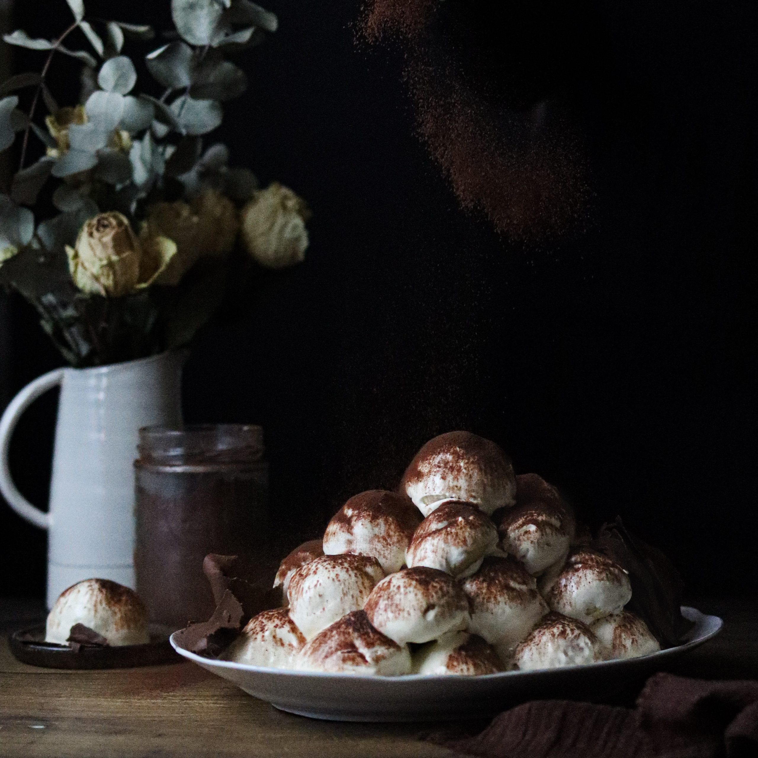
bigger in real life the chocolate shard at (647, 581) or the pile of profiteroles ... pile of profiteroles
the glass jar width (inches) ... 3.4
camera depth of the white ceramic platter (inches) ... 31.7
